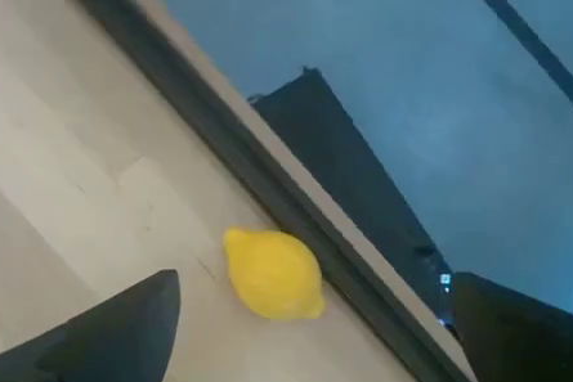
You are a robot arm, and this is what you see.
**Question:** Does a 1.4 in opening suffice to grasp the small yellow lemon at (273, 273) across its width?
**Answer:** No

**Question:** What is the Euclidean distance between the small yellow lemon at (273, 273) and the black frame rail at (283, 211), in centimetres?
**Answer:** About 3.7 cm

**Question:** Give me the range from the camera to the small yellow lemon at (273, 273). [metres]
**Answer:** About 0.195 m

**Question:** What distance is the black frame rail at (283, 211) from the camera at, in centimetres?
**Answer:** About 21.7 cm

